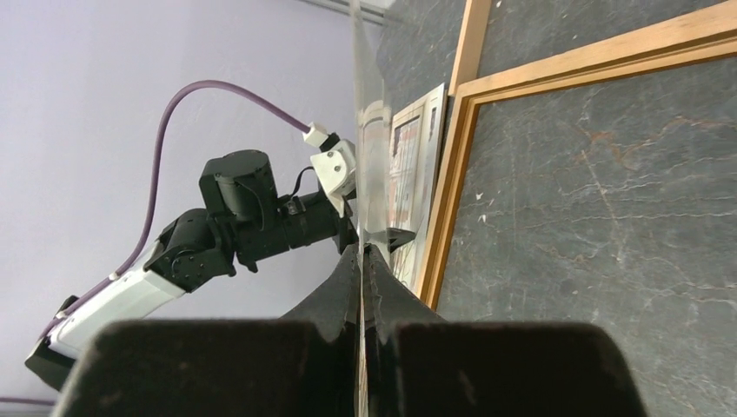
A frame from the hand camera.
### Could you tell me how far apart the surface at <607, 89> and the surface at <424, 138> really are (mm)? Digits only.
272

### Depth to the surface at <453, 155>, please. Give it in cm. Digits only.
40.1

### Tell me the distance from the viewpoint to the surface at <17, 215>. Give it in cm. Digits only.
75.0

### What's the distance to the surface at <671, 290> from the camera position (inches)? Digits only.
7.6

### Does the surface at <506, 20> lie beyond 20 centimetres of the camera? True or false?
True

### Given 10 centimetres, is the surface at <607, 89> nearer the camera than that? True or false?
False

